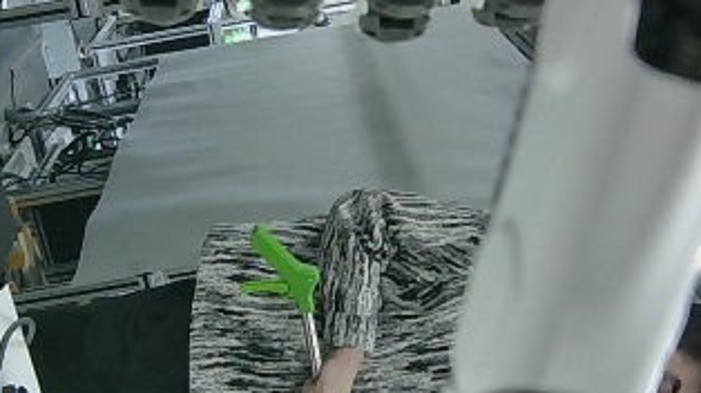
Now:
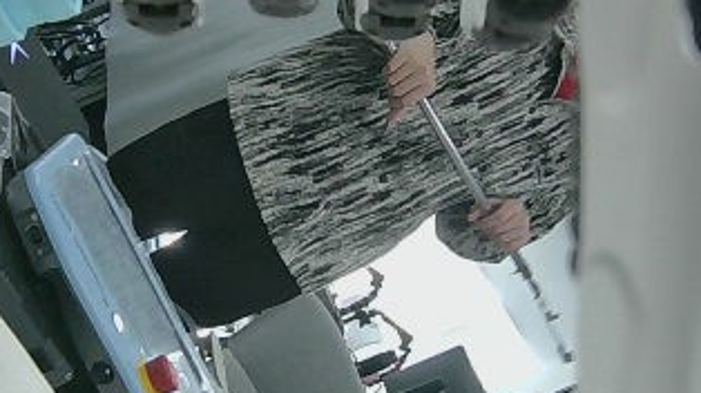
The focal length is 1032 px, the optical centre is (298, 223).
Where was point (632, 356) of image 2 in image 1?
moved
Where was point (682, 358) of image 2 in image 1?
moved
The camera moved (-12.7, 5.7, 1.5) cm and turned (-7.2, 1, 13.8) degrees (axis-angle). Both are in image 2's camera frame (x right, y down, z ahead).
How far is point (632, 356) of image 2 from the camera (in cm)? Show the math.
Match in image 1: it moved, so can't triangulate
Estimated depth ≈ 9.2 cm
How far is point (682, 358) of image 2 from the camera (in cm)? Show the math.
Match in image 1: it moved, so can't triangulate
Estimated depth ≈ 8.9 cm
